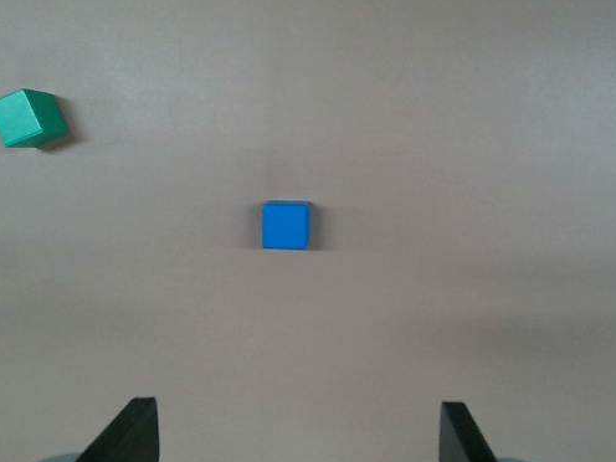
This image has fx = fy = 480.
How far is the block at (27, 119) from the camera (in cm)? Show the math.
True size ≈ 6.3 cm
Endpoints: (16, 92), (38, 146)
Apparent size = √((38 − 16)² + (146 − 92)²) = 58 px
Depth = focal length × true size / apparent size = 480 × 6.3 / 58 = 52.1 cm
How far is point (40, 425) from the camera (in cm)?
63.8
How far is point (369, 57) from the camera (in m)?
0.539
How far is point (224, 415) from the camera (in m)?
0.627
